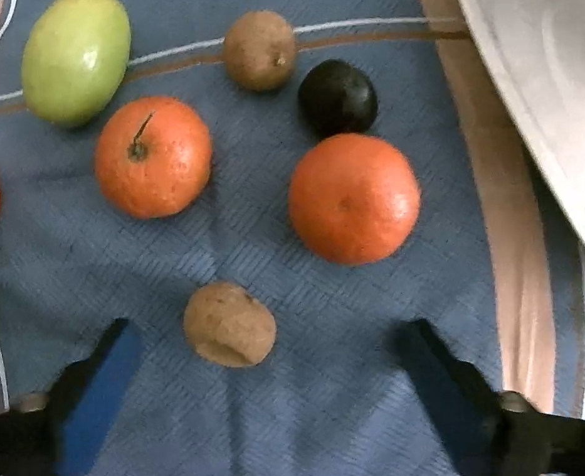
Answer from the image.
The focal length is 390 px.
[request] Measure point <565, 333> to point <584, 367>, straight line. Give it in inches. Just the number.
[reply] 0.8
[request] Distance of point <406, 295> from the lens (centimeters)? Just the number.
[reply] 11.5
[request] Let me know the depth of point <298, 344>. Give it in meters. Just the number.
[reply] 0.114
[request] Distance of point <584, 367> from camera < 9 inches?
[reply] yes
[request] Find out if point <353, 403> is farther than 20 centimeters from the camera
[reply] no
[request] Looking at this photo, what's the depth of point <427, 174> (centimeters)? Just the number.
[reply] 11.7
